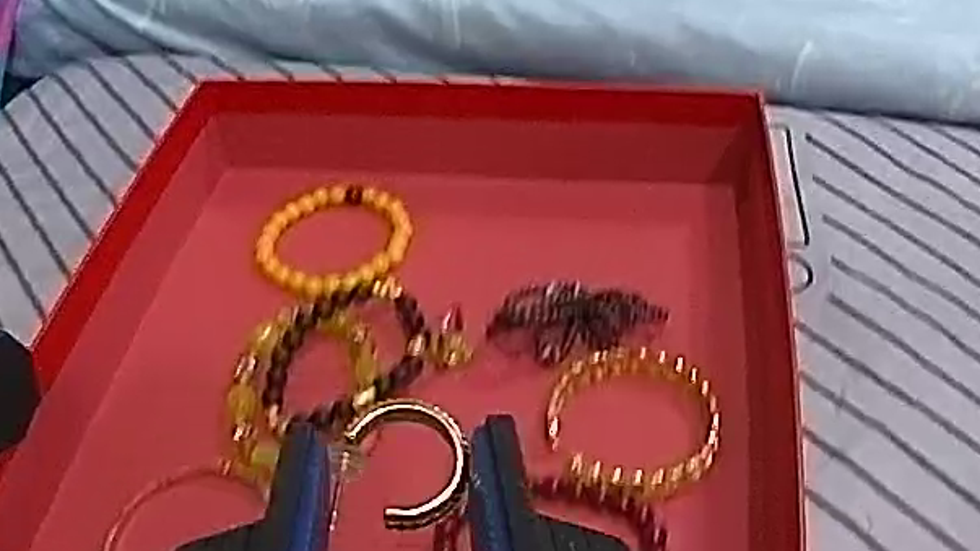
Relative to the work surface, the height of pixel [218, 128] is 2.7cm.
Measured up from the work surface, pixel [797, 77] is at 1.5cm.
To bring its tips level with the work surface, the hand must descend 16.4cm.
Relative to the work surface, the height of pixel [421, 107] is 3.8cm.
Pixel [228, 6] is 2.5cm above the work surface.
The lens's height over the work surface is 27.4cm.
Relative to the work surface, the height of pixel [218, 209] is 0.0cm.
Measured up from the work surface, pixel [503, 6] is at 3.1cm.
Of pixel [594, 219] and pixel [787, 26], pixel [594, 219] is lower.
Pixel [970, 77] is 2.2cm above the work surface.
